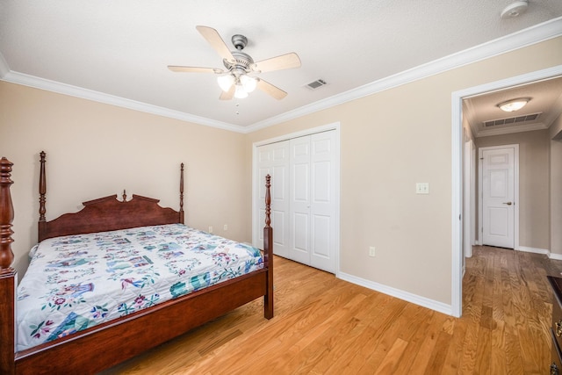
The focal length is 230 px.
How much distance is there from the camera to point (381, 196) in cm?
269

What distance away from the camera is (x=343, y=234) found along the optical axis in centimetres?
304

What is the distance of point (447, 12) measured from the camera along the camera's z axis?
161cm

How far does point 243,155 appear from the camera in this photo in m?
4.67

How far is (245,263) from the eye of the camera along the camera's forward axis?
6.57 feet

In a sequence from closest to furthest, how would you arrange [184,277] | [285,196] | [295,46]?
1. [184,277]
2. [295,46]
3. [285,196]

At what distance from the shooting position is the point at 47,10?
160 cm

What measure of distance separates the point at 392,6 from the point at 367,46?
433mm

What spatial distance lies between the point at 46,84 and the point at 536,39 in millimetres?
4855

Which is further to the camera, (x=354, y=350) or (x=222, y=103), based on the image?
(x=222, y=103)

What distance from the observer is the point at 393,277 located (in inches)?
102

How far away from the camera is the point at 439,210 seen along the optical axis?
89.7 inches

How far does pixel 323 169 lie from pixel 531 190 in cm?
424

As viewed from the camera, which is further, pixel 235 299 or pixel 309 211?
pixel 309 211

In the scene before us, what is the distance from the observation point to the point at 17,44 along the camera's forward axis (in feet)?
6.55

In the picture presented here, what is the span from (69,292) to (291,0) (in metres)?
2.23

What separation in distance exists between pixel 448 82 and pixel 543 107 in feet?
8.34

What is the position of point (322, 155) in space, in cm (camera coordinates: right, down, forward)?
(61, -48, 335)

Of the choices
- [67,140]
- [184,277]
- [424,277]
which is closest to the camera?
[184,277]

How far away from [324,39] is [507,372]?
274cm

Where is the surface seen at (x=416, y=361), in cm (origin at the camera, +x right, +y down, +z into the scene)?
(97, 124, 163)

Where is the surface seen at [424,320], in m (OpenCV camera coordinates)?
(1.32, 1.23, 2.09)

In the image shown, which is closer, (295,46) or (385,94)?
(295,46)
